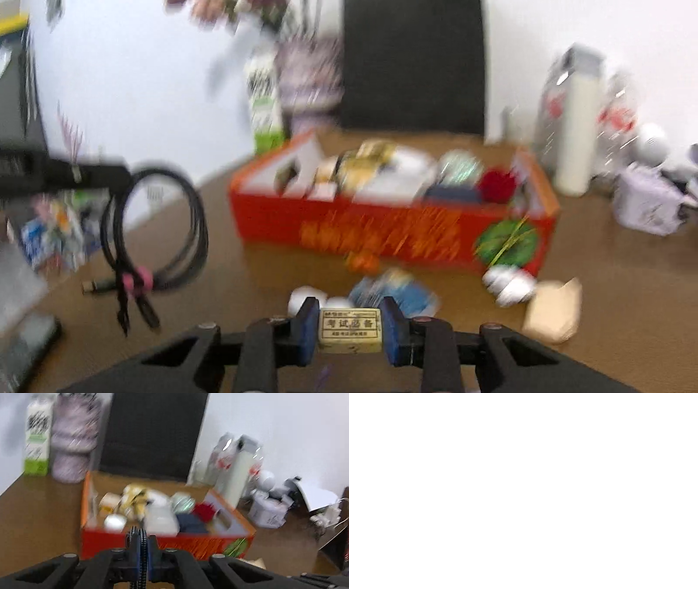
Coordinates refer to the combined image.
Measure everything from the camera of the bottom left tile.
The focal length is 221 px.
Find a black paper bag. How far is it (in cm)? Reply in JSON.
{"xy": [154, 429], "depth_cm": 56.2}
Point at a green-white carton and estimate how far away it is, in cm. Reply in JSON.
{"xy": [37, 435], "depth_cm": 53.9}
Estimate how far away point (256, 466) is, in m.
0.695
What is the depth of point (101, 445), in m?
0.652
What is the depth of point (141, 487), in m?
0.521
